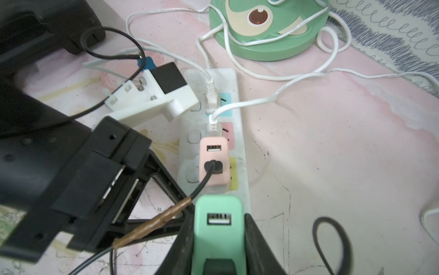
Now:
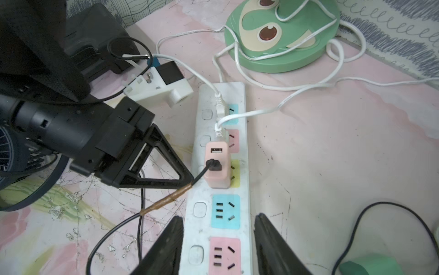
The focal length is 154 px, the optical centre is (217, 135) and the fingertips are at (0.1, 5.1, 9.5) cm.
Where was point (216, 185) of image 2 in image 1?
[215, 190]
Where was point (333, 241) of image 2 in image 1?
[336, 238]
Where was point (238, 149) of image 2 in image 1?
[234, 144]
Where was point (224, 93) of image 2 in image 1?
[215, 80]
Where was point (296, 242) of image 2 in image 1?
[298, 244]
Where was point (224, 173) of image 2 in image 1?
[227, 175]
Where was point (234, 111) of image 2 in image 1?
[226, 101]
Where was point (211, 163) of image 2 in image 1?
[214, 166]
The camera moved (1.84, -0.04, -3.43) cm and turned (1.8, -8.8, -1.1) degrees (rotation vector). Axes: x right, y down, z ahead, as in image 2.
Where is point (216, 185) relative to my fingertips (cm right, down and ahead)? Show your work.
In image 1: (215, 190)
Lens distortion: small
With the camera's turn undone = (215, 190) rotated by (-1.8, 8.8, 1.1) degrees = (238, 196)
Shift in x = 238 − 216 = 22 px
Pixels from centre = 238 − 217 = 21 px
Depth = (focal length × move right − pixels from centre × move ahead) ÷ shift = (154 × 1.84 − 21 × (-3.43)) ÷ 22 = (283.36 − (-72.03)) ÷ 22 = 355.39 ÷ 22 = 16.2 cm
Right of the camera ≈ 0.0 cm
Down from the camera ≈ 4.8 cm
From the fingertips = (right, down, depth) − fingertips = (0.0, 4.8, 16.2) − (0.1, 5.1, 9.5) = (-0.1, -0.3, 6.7) cm
If I closed now, would that point be between the fingertips? no
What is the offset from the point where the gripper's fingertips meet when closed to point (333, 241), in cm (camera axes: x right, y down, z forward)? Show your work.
In image 1: (336, 238)
Lens distortion: small
With the camera's turn undone = (336, 238) rotated by (-1.8, 8.8, 1.1) degrees = (380, 264)
Shift in x = 380 − 333 = 47 px
Pixels from centre = 380 − 217 = 163 px
Depth = (focal length × move right − pixels from centre × move ahead) ÷ shift = (154 × 1.84 − 163 × (-3.43)) ÷ 47 = (283.36 − (-559.09)) ÷ 47 = 842.45 ÷ 47 = 17.9 cm
Right of the camera ≈ 13.6 cm
Down from the camera ≈ 11.5 cm
From the fingertips = (right, down, depth) − fingertips = (13.6, 11.5, 17.9) − (0.1, 5.1, 9.5) = (13.5, 6.4, 8.4) cm
If I closed now, would that point be between the fingertips? no
